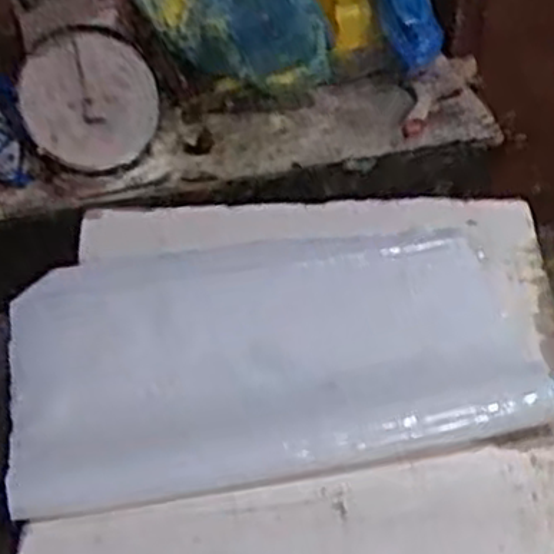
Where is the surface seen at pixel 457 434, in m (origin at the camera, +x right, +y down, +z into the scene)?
(0.135, 0.118, 0.759)

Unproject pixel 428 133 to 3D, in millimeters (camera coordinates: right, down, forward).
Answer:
(230, -216, 1565)

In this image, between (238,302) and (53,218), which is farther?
(53,218)

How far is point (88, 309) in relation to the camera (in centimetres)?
87.7

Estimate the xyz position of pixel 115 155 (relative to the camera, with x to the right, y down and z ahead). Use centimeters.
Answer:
(-22.1, -16.5, 144.1)

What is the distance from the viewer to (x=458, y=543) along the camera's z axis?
0.687 meters

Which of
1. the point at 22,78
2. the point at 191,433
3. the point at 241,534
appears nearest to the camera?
the point at 241,534

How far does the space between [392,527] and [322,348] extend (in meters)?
0.181

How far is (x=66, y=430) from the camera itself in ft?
2.595

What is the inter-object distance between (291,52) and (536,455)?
101.5 centimetres

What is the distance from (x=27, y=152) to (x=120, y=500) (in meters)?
0.803

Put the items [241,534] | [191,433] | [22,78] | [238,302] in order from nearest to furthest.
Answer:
[241,534]
[191,433]
[238,302]
[22,78]

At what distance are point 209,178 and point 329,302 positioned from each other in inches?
26.06

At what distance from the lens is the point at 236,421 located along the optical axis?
0.796 meters

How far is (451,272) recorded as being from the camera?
0.906 meters

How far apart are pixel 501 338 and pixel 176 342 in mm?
267

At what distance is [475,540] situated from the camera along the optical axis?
687 millimetres

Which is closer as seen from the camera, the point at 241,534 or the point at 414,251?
the point at 241,534

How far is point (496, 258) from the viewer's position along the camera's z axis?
0.928 metres

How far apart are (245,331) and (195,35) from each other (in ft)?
2.605

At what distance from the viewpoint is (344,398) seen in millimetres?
802

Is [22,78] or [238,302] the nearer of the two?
[238,302]

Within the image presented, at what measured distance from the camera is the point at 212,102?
1.591 meters
